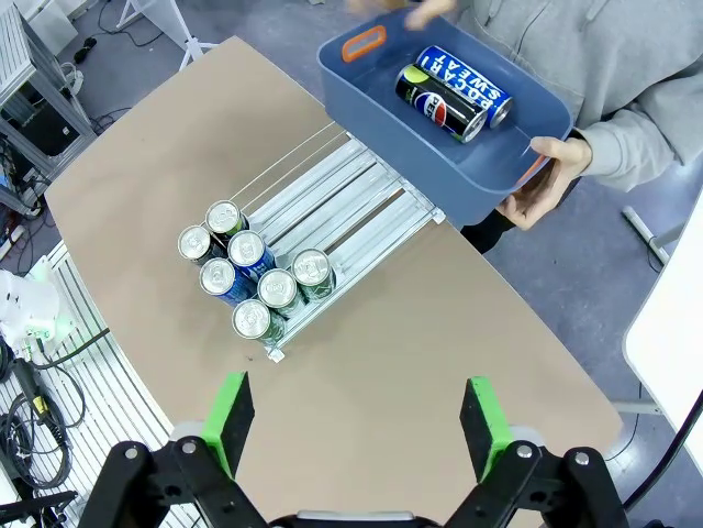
Measured from the camera, the blue bin at x=439, y=182 is 0.410 m away.
Measured from the camera, the dispenser at x=342, y=187 is 0.690 m away.
Measured from the camera, the black can at x=438, y=101 is 0.429 m away.
Measured from the camera, the blue-and-white can at x=471, y=89 is 0.426 m away.
Measured from the camera, the surface at x=621, y=76 is 0.382 m away.
